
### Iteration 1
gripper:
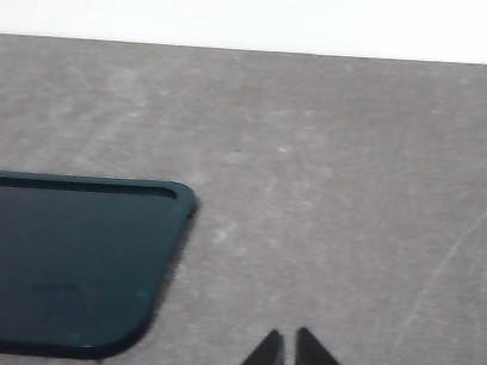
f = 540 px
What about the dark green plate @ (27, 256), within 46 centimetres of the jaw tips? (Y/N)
Y


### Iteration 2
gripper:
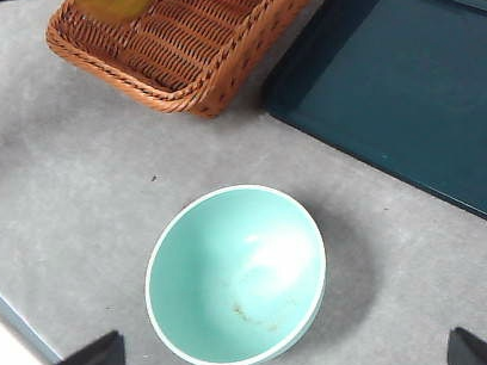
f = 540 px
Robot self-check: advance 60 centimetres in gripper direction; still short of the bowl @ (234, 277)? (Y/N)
N

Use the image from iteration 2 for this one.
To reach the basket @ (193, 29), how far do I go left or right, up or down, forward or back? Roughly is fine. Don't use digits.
Left by eight centimetres, up by five centimetres, forward by forty-two centimetres


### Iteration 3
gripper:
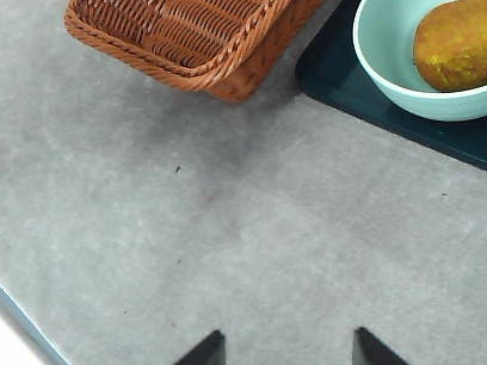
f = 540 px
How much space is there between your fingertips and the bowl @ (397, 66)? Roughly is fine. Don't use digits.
Twenty-seven centimetres

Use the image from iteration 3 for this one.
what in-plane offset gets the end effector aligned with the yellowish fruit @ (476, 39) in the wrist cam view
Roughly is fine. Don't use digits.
Right by eleven centimetres, up by six centimetres


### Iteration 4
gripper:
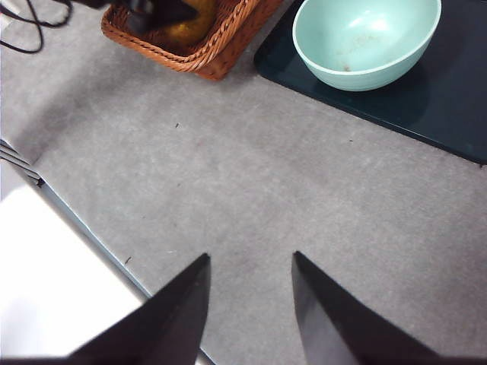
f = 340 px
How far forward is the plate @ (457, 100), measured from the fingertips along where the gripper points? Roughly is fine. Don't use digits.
Twenty centimetres

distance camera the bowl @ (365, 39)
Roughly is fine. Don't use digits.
Thirty-five centimetres

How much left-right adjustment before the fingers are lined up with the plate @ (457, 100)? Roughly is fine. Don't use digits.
Right by eighteen centimetres

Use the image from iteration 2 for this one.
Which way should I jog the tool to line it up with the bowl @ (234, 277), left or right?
Left

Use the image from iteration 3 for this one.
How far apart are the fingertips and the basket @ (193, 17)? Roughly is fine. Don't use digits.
Forty centimetres

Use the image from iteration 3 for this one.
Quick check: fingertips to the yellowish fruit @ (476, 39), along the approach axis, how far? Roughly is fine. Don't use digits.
Twenty-two centimetres

